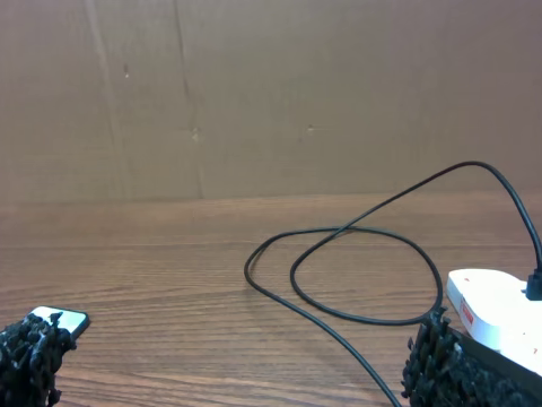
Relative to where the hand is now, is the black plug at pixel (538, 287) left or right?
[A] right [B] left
A
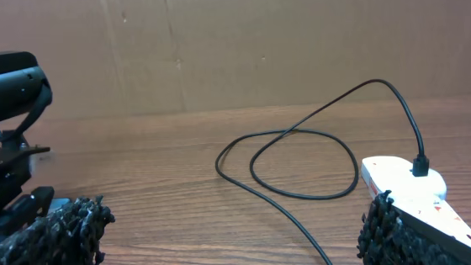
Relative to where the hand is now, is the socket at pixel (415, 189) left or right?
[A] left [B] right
B
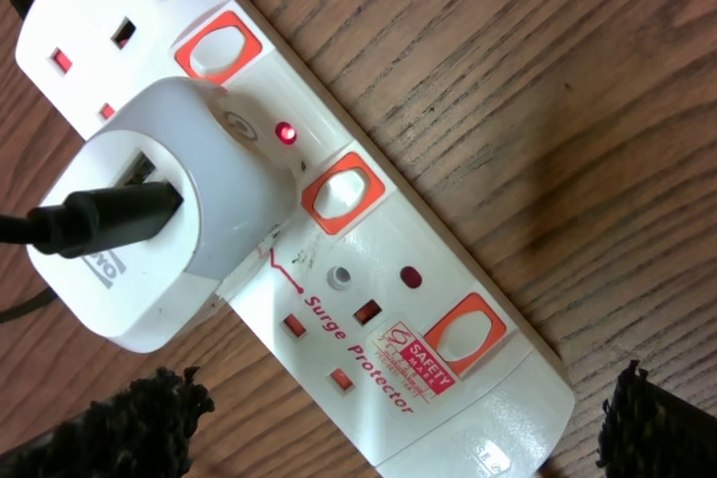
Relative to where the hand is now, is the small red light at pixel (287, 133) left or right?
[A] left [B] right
A
